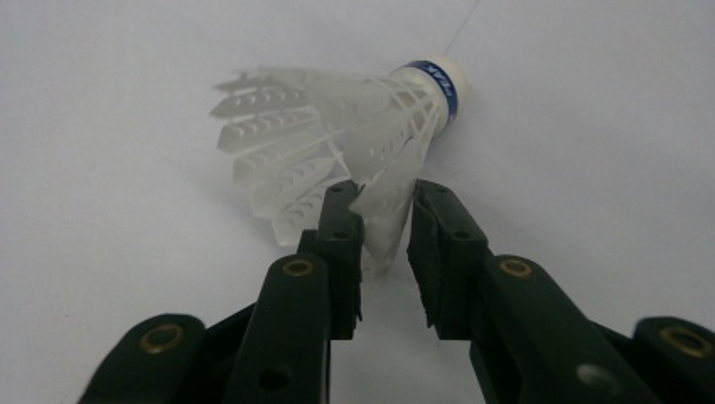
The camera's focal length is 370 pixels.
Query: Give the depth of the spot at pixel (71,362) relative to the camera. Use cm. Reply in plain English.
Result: From where the picture was taken, the spot at pixel (71,362) is about 13.0 cm away.
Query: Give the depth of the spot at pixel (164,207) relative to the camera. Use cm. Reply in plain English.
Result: From where the picture was taken, the spot at pixel (164,207) is about 14.0 cm away.
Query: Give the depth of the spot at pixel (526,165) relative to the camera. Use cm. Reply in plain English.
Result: From where the picture was taken, the spot at pixel (526,165) is about 13.5 cm away.
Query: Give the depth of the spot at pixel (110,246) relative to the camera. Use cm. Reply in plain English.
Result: From where the picture was taken, the spot at pixel (110,246) is about 13.8 cm away.
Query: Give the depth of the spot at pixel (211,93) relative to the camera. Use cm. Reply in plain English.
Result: From where the picture was taken, the spot at pixel (211,93) is about 14.8 cm away.
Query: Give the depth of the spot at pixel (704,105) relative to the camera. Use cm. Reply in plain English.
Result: From where the picture was taken, the spot at pixel (704,105) is about 13.6 cm away.
